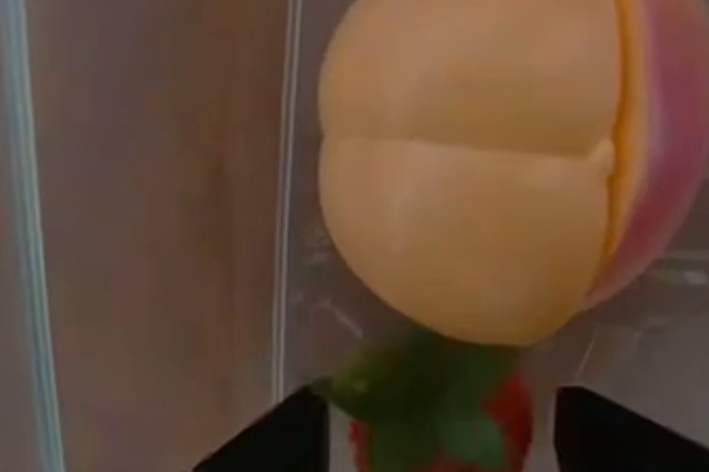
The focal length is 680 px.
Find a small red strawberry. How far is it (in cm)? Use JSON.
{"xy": [433, 395], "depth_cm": 10.7}
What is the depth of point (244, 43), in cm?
11.7
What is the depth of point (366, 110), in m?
0.079
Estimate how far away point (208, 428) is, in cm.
14.8
